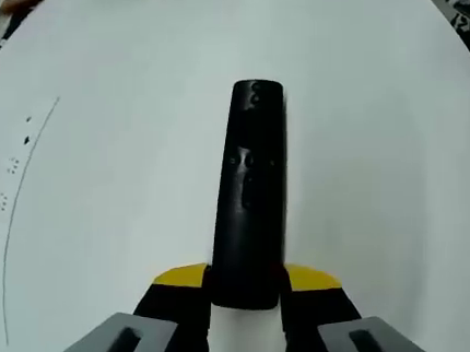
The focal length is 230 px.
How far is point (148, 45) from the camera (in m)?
0.222
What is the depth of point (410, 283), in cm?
11.5
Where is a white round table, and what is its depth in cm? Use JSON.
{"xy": [411, 110], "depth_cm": 17.7}
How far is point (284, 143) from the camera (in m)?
0.165
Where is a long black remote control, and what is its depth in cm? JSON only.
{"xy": [247, 185], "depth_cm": 12.5}
